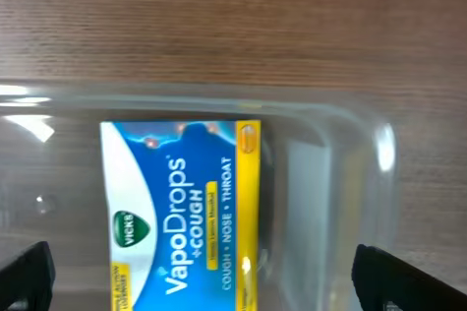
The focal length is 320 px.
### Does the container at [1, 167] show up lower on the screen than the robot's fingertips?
no

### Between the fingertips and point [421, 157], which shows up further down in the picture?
the fingertips

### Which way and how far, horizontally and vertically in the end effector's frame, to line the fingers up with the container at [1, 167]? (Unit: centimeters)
left 13.1 / down 2.5

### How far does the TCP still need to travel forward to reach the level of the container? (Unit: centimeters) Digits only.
9.9

